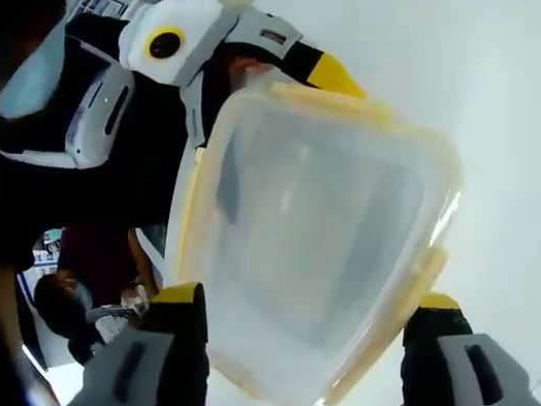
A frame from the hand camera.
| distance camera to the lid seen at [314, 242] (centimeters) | 17.5 |
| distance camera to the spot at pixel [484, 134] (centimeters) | 9.7 |
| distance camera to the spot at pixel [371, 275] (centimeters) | 15.0 |
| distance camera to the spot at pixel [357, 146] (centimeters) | 15.4 |
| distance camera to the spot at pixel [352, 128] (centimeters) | 15.5 |
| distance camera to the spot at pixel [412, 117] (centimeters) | 13.0 |
